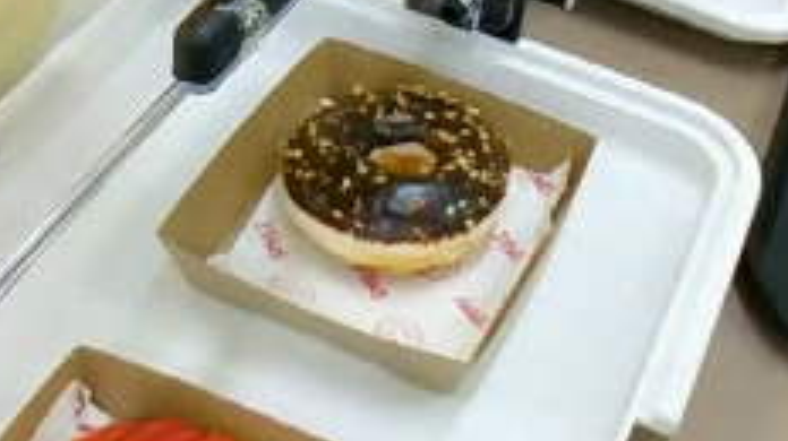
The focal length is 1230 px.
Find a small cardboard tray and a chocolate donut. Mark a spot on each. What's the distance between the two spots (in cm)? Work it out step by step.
Small cardboard tray: at (219, 201), depth ~ 48.1 cm
Chocolate donut: at (392, 171), depth ~ 49.1 cm
Offset across the image ~ 7.0 cm
Depth offset = 49.1 - 48.1 = 1.0 cm
Distance = sqrt(offset across the image**2 + depth offset**2) = sqrt(7.0**2 + 1.0**2) = 7.1 cm
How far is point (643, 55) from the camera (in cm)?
60.4
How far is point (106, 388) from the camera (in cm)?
41.7
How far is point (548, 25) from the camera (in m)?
0.616
